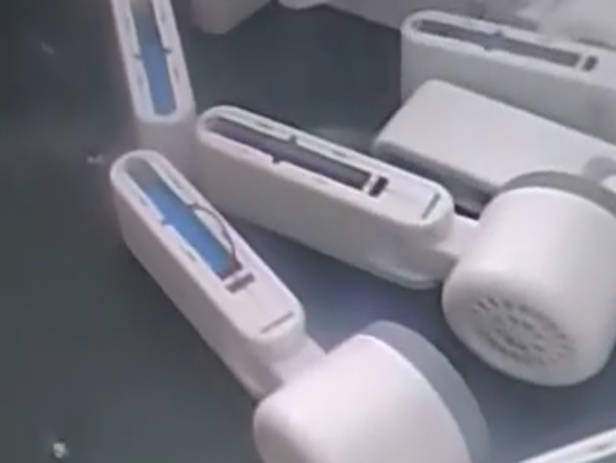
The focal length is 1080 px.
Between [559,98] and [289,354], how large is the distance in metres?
0.147

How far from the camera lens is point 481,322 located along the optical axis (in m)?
0.363

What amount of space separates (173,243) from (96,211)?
0.098 metres

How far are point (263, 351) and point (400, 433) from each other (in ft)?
0.174

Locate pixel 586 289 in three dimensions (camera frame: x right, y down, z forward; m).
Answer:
(0.088, 0.019, 0.347)

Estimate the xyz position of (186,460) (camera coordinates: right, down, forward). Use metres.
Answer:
(-0.045, 0.084, 0.394)

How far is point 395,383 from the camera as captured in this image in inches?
12.68

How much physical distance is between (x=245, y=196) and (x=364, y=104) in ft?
0.453

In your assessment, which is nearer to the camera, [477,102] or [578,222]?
[578,222]

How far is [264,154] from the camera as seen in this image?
393 millimetres

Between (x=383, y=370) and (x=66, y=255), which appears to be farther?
(x=66, y=255)

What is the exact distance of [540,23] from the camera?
425 mm

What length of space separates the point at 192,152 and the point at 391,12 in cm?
12.2

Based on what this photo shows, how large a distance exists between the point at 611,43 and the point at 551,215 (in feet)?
0.293

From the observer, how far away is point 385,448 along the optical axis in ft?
1.047

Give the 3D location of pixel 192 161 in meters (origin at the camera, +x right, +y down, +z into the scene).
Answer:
(-0.043, -0.026, 0.397)

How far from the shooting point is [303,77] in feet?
1.651

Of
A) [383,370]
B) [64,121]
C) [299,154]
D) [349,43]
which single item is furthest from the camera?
[349,43]

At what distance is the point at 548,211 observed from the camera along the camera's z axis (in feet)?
1.177

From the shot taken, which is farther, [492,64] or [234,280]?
[492,64]

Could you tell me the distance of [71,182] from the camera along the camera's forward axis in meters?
0.446

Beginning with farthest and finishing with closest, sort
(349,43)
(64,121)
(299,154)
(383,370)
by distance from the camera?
(349,43) > (64,121) > (299,154) > (383,370)

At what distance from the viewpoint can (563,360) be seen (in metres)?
0.361
